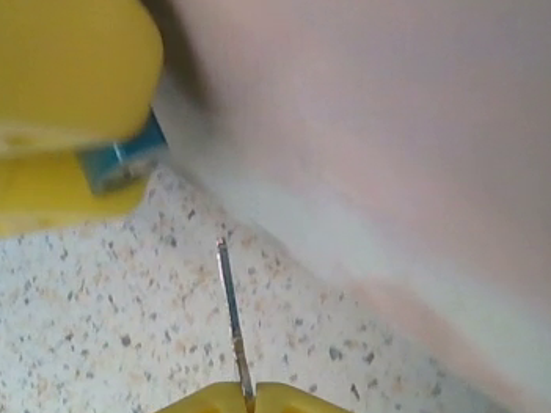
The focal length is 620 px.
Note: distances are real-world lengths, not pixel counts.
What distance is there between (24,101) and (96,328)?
0.157 meters

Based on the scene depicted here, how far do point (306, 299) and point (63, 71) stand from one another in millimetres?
132

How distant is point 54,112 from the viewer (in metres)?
0.069

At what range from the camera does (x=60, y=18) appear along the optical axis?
0.229 ft

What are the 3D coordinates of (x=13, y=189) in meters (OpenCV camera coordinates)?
(-0.036, -0.002, 0.083)

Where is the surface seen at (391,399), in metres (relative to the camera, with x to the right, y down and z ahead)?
(0.031, 0.052, 0.170)

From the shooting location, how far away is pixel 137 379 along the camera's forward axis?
19.6cm

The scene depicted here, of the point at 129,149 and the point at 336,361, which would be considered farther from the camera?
the point at 336,361

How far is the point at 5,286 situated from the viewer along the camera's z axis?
230 millimetres

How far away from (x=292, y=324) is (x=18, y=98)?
136 millimetres

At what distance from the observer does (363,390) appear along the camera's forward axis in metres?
0.173

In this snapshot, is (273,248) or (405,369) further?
(273,248)

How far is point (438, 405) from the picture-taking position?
165 mm

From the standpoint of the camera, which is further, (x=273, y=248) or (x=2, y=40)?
(x=273, y=248)

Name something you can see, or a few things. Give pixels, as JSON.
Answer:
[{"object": "key", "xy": [234, 308]}]

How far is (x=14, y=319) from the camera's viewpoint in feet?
0.728

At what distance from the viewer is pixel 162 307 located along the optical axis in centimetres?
20.4

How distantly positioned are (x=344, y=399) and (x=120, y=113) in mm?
125
